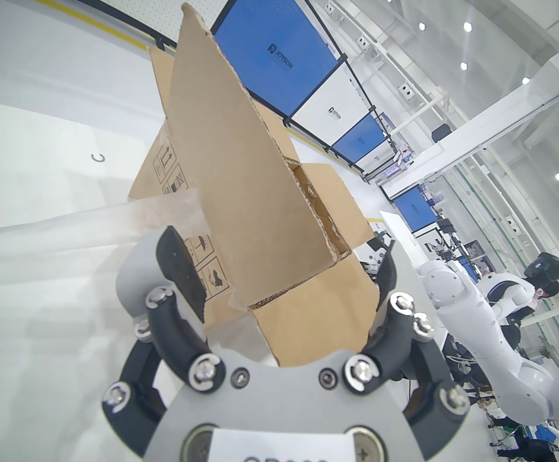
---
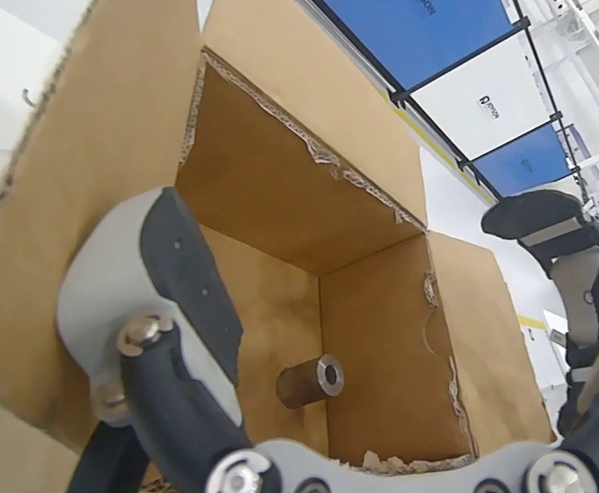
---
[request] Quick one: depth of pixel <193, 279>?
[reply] Approx. 4.2 in
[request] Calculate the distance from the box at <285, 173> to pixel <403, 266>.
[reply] Approx. 6.7 in
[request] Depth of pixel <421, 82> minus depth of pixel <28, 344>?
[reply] Approx. 115.4 in
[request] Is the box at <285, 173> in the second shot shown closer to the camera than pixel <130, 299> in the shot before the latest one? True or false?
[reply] False
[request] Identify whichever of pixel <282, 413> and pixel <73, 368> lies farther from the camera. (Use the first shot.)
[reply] Pixel <73, 368>
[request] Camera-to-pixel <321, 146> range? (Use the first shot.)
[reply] Approx. 154.7 in
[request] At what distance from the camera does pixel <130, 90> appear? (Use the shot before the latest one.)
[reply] Approx. 49.5 in
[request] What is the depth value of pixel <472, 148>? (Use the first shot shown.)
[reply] Approx. 167.1 in
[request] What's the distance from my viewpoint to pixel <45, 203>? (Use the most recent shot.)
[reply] Approx. 3.4 in
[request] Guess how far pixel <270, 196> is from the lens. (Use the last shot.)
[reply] Approx. 16.0 in
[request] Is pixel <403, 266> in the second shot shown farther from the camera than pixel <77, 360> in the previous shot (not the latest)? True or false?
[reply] True
